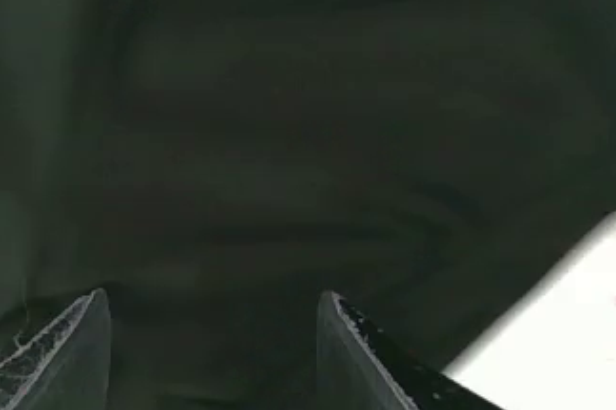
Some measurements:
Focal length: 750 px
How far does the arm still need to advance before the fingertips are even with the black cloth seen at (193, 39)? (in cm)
9.1 centimetres
